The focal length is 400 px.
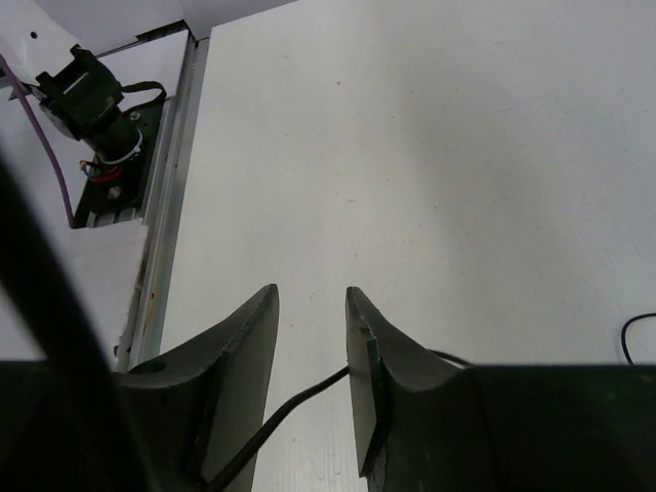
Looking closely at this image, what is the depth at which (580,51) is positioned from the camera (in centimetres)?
45.0

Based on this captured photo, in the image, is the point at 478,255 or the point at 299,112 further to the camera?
the point at 299,112

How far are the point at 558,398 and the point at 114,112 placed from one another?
57.6cm

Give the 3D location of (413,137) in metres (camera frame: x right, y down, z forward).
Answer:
(0.095, -0.127, 0.445)

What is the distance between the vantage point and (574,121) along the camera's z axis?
40.3cm

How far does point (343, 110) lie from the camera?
499mm

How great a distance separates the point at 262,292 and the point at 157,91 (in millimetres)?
611

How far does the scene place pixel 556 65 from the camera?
1.471 ft

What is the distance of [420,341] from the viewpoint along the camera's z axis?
32.9 cm

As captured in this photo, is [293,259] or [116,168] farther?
[116,168]

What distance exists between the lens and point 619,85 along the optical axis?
1.351 ft

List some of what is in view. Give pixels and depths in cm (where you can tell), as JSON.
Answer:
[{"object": "thin black cable", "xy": [292, 399]}, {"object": "aluminium rail", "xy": [169, 205], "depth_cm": 49.8}, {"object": "black bracket", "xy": [87, 92], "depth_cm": 45.0}]

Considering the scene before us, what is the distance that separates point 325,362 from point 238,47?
0.536 m

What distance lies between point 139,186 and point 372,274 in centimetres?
33.5

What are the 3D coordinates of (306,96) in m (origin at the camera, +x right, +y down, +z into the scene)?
(-0.028, -0.206, 0.531)

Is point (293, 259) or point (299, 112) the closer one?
point (293, 259)

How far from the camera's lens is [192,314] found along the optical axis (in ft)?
1.304

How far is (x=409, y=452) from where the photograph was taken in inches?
2.27
